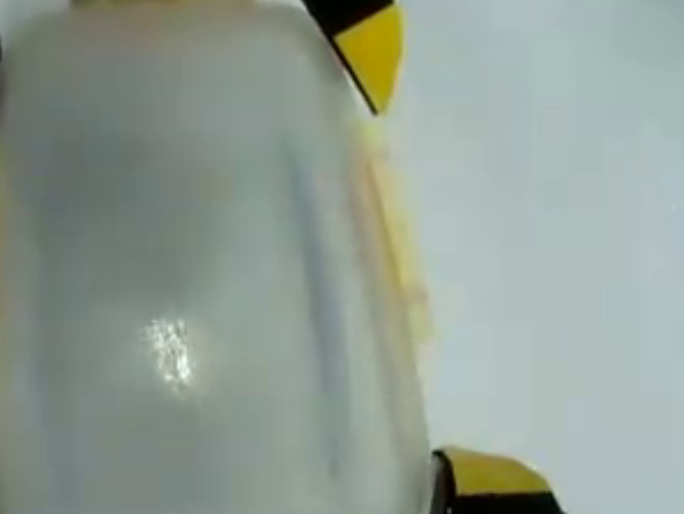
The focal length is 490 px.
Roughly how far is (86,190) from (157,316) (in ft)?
0.155

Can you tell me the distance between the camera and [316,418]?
0.137 meters

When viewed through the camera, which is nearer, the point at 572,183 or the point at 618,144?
the point at 572,183

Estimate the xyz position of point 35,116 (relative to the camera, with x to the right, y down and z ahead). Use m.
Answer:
(-0.098, -0.047, 0.132)

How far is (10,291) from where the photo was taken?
12.1 centimetres

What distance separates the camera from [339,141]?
167mm

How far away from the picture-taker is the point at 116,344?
0.131m

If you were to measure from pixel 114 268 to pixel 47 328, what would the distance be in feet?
0.092

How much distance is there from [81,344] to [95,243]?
0.032 meters

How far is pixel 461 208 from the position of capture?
0.230 meters

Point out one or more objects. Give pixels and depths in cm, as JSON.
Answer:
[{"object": "container", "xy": [173, 328], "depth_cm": 13.8}]

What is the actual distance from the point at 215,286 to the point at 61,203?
0.056 metres

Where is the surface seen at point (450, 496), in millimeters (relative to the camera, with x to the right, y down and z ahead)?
(26, 50, 94)

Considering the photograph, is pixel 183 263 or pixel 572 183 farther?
pixel 572 183

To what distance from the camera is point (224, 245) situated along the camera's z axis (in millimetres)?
149

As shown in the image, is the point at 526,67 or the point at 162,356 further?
the point at 526,67

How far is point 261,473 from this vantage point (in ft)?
0.416

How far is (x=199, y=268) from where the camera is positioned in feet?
0.475
